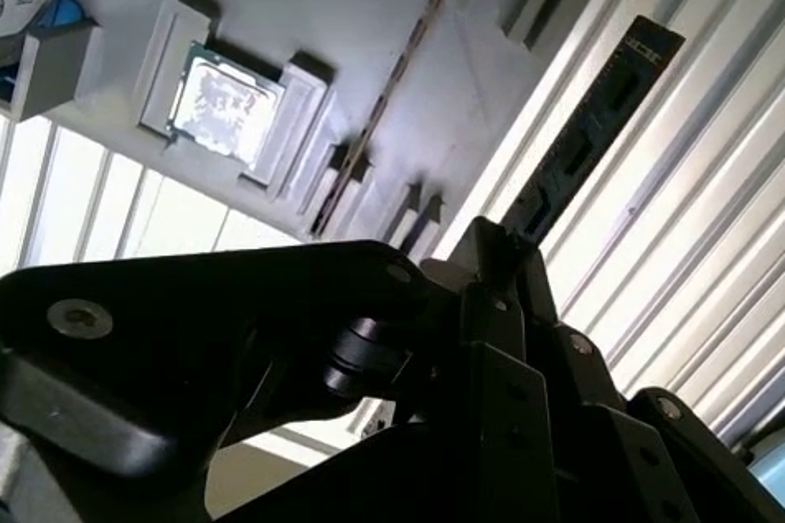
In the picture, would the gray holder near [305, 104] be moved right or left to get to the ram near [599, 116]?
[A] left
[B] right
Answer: B
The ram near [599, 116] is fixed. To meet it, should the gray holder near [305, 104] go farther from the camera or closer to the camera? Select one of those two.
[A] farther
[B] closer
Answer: B
